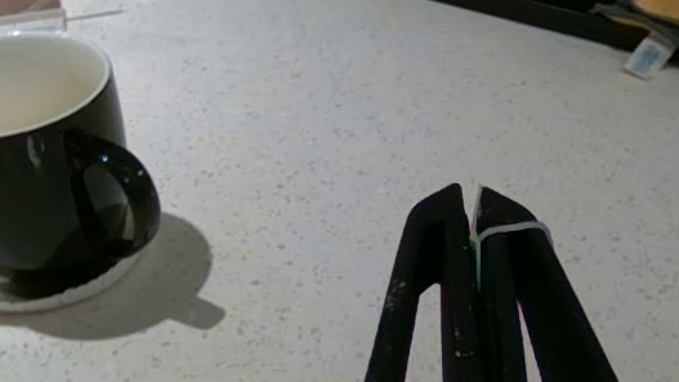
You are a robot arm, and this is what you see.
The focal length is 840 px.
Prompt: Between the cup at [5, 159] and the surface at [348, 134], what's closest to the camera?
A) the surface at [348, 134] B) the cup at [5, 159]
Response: B) the cup at [5, 159]

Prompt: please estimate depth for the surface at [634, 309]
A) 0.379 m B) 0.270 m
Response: A) 0.379 m

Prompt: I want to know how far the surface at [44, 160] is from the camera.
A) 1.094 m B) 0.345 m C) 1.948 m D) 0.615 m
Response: B) 0.345 m

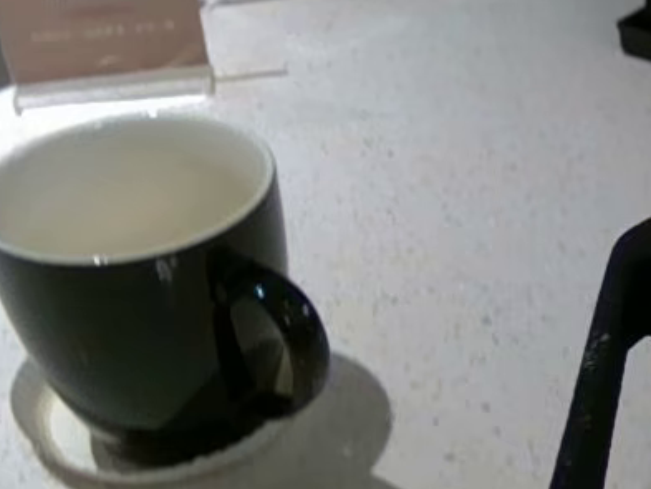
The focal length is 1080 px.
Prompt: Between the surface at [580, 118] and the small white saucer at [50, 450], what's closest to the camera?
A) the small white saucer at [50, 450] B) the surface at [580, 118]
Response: A) the small white saucer at [50, 450]

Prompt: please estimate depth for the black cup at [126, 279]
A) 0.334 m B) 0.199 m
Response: A) 0.334 m

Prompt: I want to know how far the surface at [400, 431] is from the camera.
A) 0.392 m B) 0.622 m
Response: A) 0.392 m

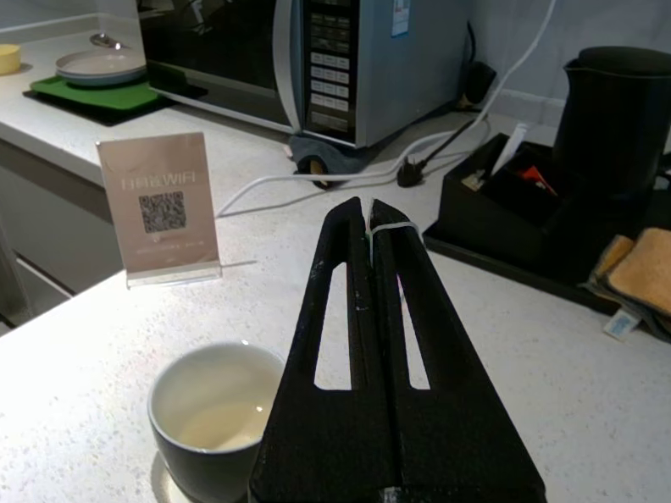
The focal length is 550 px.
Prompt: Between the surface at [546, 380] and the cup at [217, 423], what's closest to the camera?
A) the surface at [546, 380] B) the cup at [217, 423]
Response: B) the cup at [217, 423]

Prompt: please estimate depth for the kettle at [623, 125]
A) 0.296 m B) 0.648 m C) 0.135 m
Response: B) 0.648 m

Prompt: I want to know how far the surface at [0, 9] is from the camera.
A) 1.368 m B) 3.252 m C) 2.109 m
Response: A) 1.368 m

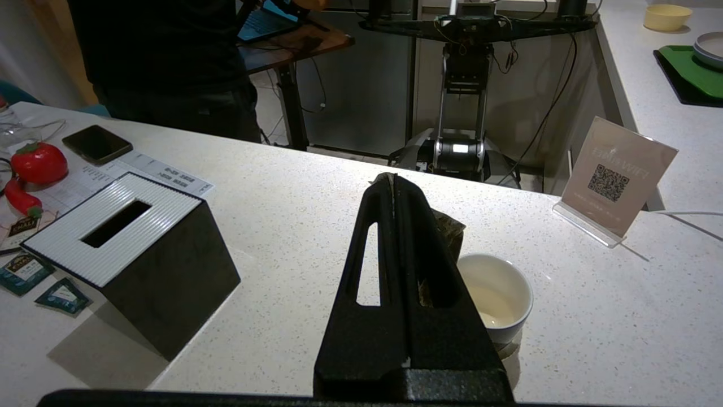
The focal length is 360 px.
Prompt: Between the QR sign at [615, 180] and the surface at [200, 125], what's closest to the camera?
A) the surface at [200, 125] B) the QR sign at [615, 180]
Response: B) the QR sign at [615, 180]

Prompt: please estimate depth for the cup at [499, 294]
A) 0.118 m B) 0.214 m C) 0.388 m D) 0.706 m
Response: C) 0.388 m

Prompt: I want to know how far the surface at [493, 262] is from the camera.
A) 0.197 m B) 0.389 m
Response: B) 0.389 m

